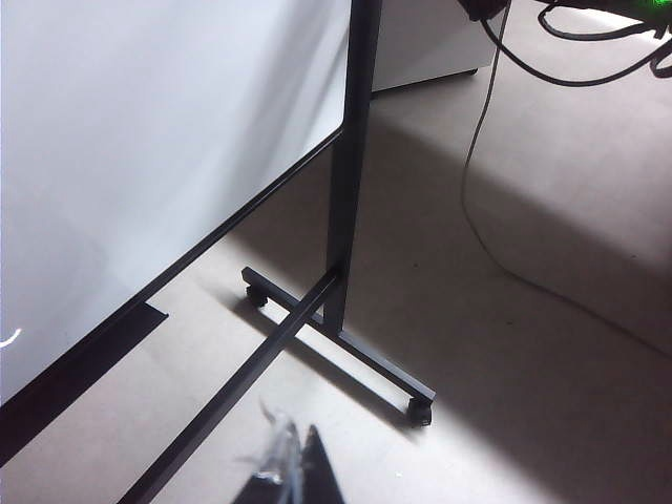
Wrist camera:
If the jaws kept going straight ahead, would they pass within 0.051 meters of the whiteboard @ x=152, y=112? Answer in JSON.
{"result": false}

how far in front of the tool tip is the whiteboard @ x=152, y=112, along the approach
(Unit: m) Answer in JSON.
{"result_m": 0.272}

